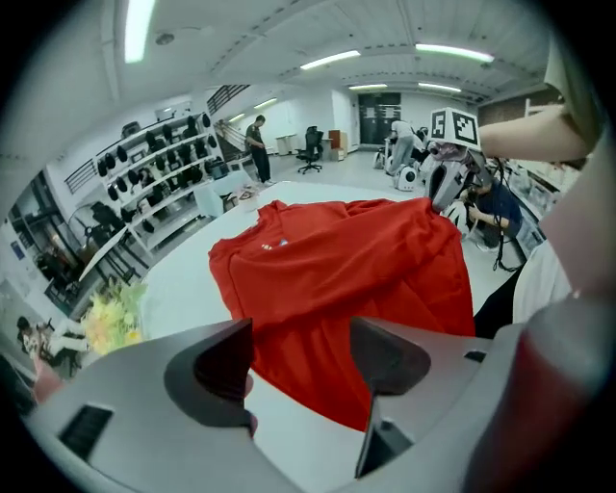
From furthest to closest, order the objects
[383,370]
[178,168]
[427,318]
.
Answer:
1. [178,168]
2. [427,318]
3. [383,370]

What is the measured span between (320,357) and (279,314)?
7.0 cm

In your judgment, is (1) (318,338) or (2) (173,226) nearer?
(1) (318,338)

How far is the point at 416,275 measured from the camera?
0.558 feet

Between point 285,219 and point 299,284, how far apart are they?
6.82 inches

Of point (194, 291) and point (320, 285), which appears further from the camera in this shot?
point (194, 291)

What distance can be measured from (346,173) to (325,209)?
3426 mm

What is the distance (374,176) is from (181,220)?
4082mm

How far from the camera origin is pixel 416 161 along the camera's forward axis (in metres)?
2.323

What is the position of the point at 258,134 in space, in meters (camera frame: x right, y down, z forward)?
(-0.969, -2.353, 2.509)

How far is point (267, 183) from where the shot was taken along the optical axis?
323.1 cm

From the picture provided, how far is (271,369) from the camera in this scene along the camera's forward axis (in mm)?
128

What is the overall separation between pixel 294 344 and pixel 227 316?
0.115 metres

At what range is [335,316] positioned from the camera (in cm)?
16.2

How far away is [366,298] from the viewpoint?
169 millimetres

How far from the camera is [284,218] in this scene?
0.322 metres

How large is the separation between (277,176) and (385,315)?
4130 millimetres

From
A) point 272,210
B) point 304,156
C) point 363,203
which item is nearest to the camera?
point 363,203

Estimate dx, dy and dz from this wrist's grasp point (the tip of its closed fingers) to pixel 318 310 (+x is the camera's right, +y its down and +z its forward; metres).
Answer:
(0.008, 0.023, 0.056)

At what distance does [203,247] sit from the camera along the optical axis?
0.332 meters

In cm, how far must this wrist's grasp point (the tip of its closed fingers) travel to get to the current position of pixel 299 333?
6.7

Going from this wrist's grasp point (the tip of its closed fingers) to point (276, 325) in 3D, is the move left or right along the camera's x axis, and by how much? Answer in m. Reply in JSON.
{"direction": "left", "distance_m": 0.042}

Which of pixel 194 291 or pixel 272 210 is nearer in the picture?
pixel 194 291

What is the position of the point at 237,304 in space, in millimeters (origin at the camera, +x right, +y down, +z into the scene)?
(-96, 82, 187)

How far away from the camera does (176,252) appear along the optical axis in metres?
0.336

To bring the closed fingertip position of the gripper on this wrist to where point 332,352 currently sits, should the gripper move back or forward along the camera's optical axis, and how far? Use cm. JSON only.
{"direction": "forward", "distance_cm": 2.4}

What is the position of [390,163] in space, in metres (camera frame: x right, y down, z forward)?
(1.982, -1.953, 2.824)
